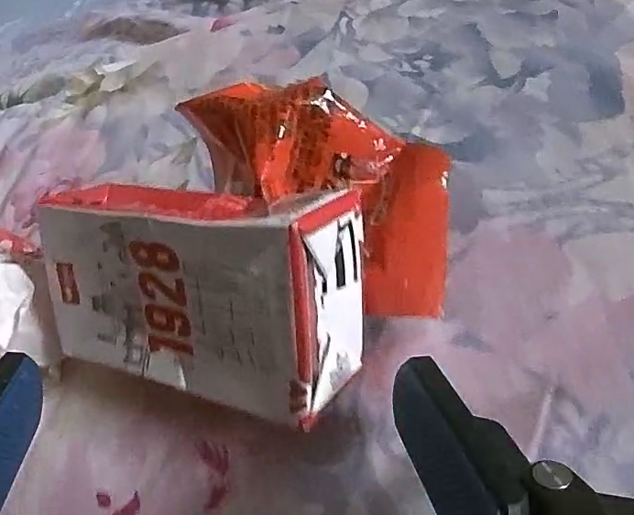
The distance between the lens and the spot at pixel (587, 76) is 0.17 m.
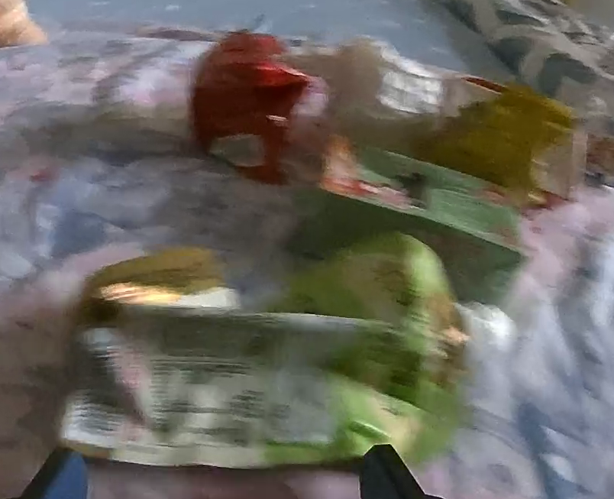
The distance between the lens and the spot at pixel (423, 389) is 0.14 m.
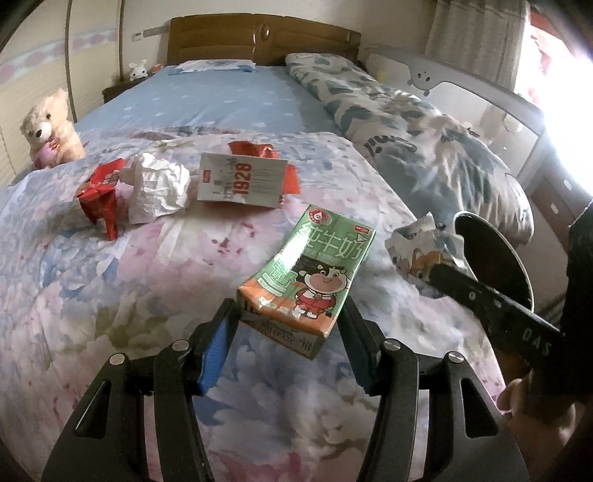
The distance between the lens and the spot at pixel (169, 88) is 0.90 m.
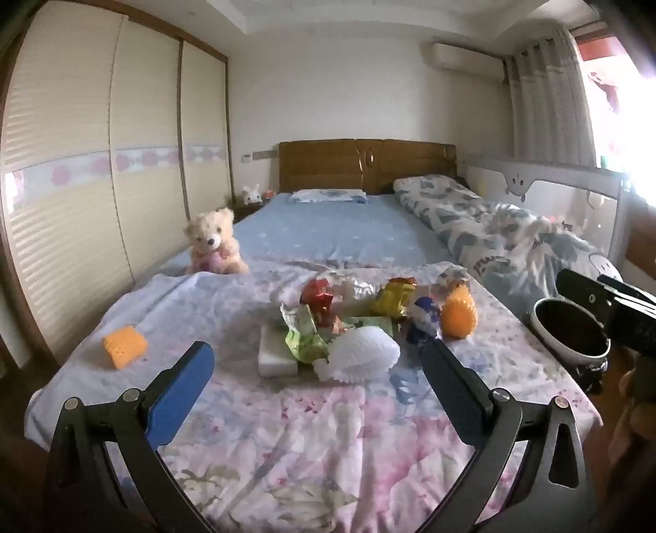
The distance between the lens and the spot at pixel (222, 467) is 0.14 m.
